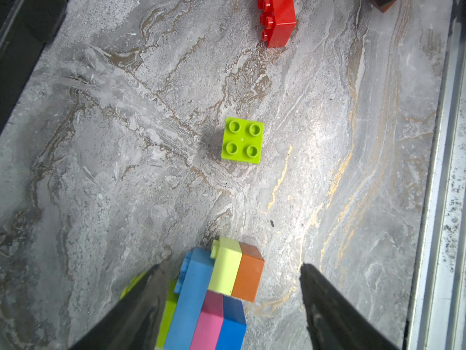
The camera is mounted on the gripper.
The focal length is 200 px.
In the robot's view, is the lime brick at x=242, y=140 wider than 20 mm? Yes
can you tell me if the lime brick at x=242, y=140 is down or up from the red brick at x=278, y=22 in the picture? Down
